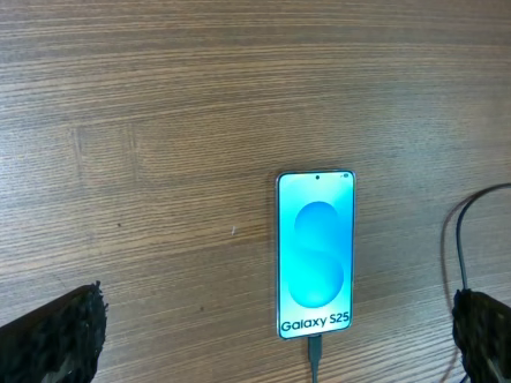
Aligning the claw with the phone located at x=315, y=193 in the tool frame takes 2.4 cm right and 7.7 cm down.
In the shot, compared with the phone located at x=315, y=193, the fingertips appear lower.
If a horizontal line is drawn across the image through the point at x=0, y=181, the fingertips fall below it.
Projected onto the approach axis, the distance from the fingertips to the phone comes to 20.3 cm.
